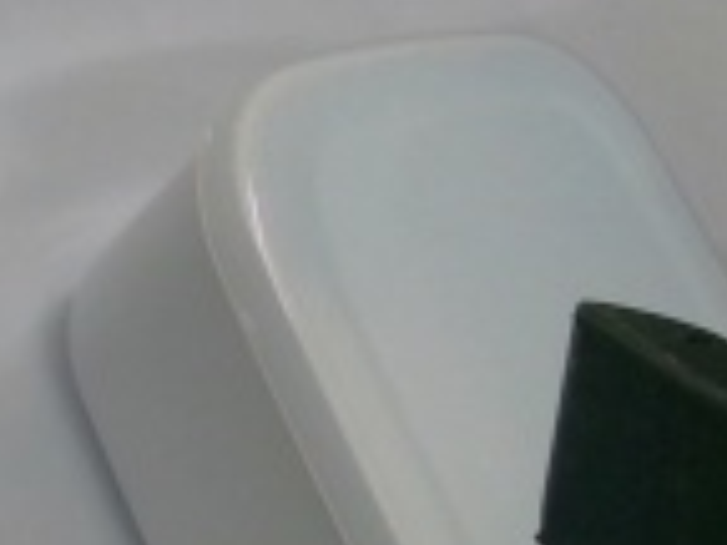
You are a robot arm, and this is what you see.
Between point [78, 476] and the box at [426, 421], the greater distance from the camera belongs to point [78, 476].
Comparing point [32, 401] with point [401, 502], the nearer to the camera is point [401, 502].
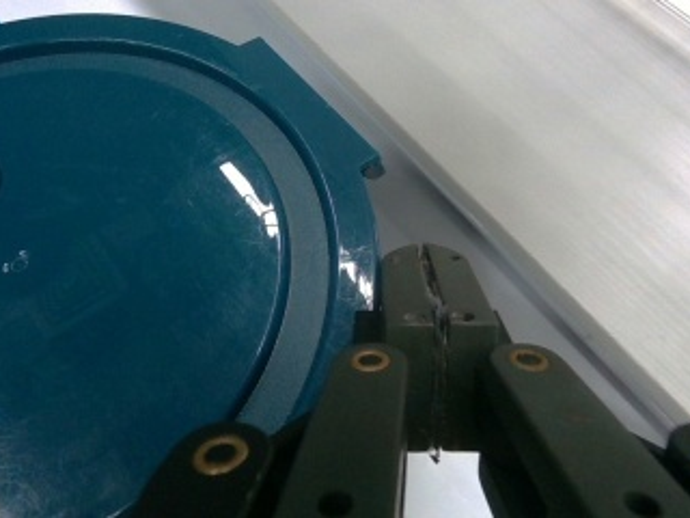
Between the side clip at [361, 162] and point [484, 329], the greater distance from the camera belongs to the side clip at [361, 162].
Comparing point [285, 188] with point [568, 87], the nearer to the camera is point [285, 188].
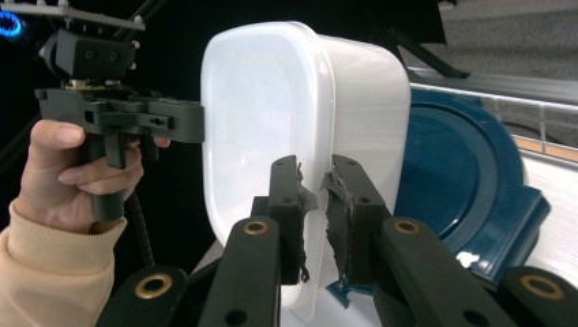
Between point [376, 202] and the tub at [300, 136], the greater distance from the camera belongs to the tub at [300, 136].
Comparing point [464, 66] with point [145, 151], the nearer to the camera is point [145, 151].
